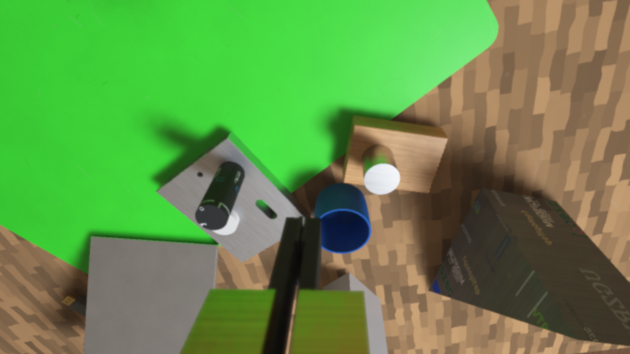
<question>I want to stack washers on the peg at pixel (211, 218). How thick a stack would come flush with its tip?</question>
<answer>57 mm</answer>
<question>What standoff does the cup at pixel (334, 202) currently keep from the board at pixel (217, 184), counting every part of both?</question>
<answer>6 mm</answer>
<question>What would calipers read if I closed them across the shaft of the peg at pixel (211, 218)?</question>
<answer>21 mm</answer>
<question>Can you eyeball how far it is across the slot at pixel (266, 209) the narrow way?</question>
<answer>8 mm</answer>
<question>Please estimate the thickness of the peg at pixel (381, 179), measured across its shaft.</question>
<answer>24 mm</answer>
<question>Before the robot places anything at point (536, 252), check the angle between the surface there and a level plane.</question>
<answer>90 deg</answer>
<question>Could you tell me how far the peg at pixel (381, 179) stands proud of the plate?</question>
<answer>29 mm</answer>
